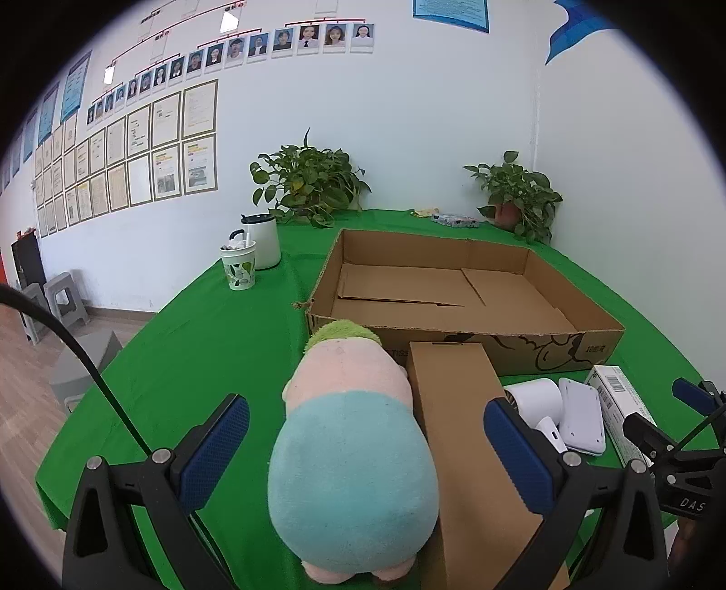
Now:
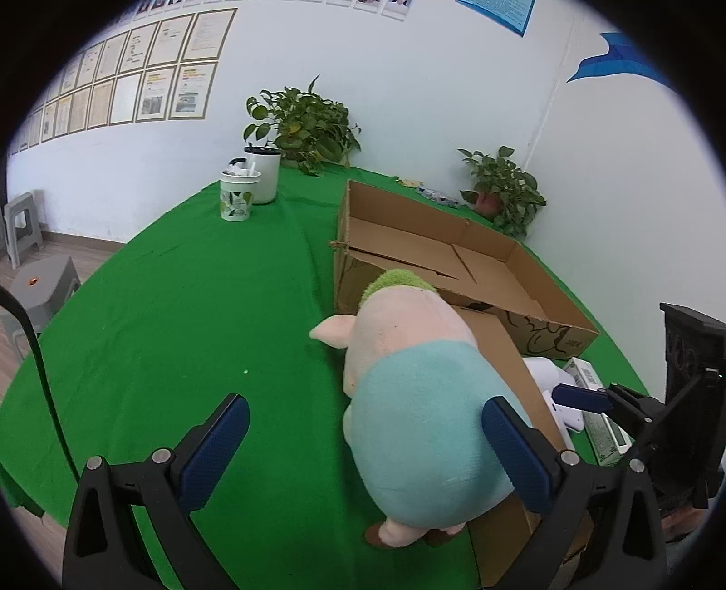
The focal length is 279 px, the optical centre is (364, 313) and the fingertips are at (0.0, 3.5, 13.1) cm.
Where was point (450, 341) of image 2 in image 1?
[344, 394]
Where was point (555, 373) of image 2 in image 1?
[555, 395]
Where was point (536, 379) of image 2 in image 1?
[526, 408]
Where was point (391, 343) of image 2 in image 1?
[292, 402]
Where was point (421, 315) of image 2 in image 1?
[323, 370]
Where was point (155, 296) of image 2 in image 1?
[167, 368]
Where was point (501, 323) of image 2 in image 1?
[485, 350]
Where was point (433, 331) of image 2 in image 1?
[331, 385]
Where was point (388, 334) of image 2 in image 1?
[292, 394]
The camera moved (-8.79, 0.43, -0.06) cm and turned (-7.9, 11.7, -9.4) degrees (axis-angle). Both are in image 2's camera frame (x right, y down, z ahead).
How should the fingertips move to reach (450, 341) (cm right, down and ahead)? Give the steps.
In image 1: (344, 394)
Lens distortion: small
Without the rotation = (344, 394) rotated by (7.9, -11.7, 9.4) degrees = (277, 347)
Disparity in x = 277 - 450 = -173 px
Pixels from centre = 277 - 364 = -87 px
Depth = (focal length * move right - pixels from centre * move ahead) / disparity = (279 * (-8.79) - (-87) * (-0.06)) / (-173) = (-2452.41 - 5.22) / (-173) = -2457.63 / (-173) = 14.2 cm
Right of the camera = (x - centre x) * depth / focal length = (450 - 364) * 14.2 / 279 = 4.4 cm
Down from the camera = (y - centre y) * depth / focal length = (341 - 313) * 14.2 / 279 = 1.4 cm
Offset = (right, down, depth) - fingertips = (4.4, 1.4, 14.2) - (0.0, 3.5, 13.1) = (4.4, -2.1, 1.1) cm
Would the fingertips close on that exact spot? no
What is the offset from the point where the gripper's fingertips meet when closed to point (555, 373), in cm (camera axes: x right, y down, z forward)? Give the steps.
In image 1: (555, 395)
Lens distortion: too large to triangulate
Depth by eye ≈ 24.8 cm
Right of the camera ≈ 20.9 cm
Down from the camera ≈ 6.6 cm
Offset = (right, down, depth) - fingertips = (20.9, 6.6, 24.8) - (0.0, 3.5, 13.1) = (20.9, 3.1, 11.7) cm
Would the fingertips close on that exact spot? no
